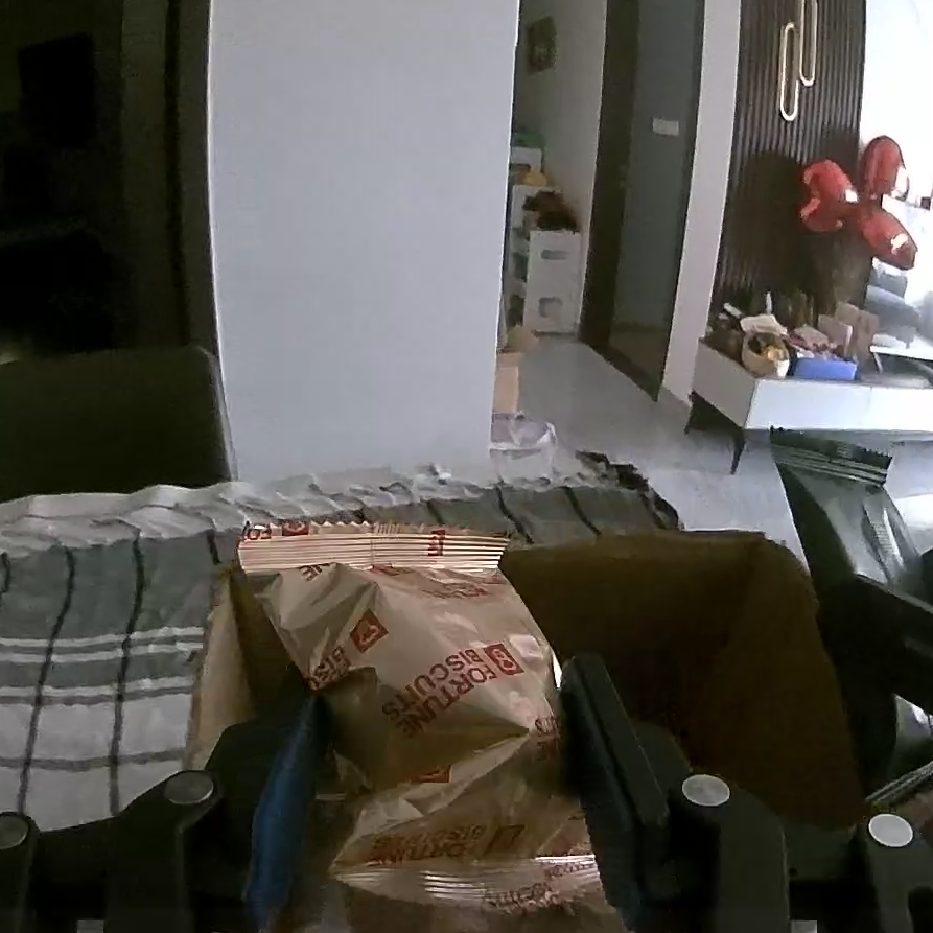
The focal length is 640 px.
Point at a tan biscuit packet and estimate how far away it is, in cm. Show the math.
Location: (433, 666)
Opposite edges: (334, 737), (555, 673)
Size in the image = √((555 − 334)² + (737 − 673)²) = 230 px
True size ≈ 4.0 cm
Depth = focal length × true size / size in the image = 640 × 4.0 / 230 = 11.1 cm
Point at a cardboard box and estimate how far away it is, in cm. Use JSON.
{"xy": [705, 633], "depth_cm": 28.2}
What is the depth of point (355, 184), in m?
1.128
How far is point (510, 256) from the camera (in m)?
3.433
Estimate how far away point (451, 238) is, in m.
1.231
